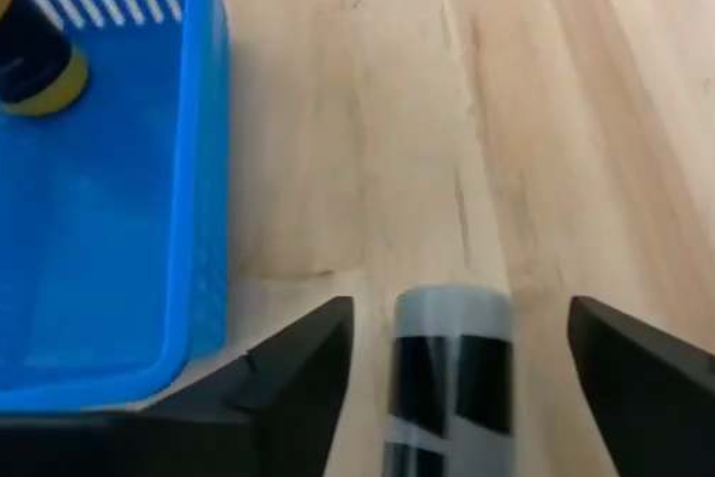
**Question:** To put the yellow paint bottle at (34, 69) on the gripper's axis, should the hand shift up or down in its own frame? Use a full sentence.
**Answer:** To aim directly at the yellow paint bottle at (34, 69), the end effector must shift, in its own frame, up.

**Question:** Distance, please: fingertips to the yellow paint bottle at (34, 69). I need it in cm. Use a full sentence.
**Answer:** From the end effector fingertips to the yellow paint bottle at (34, 69) it is 15 centimetres.

